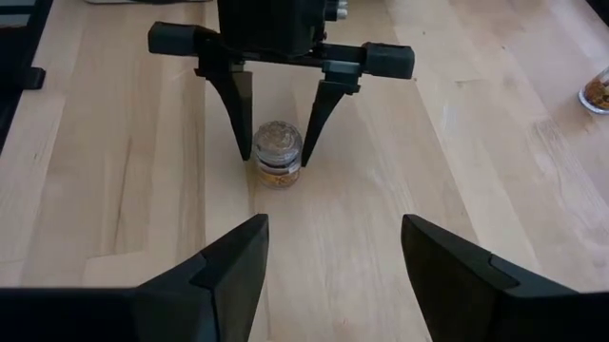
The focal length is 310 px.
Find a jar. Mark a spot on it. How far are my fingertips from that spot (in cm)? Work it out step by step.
Where the fingertips would meet: at (335, 224), depth ≈ 10.9 cm
Jar: at (278, 139), depth ≈ 23.7 cm
Ahead = object depth - fingertip depth = 23.7 - 10.9 = 12.8 cm
Right of the fingertips ≈ -3.2 cm
Down from the fingertips ≈ -4.5 cm
Distance = √(ahead² + right² + down²) = √(12.8² + (-3.2)² + (-4.5)²) = 13.9 cm
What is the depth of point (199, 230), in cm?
25.8
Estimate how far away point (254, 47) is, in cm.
16.6
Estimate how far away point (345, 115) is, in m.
0.322
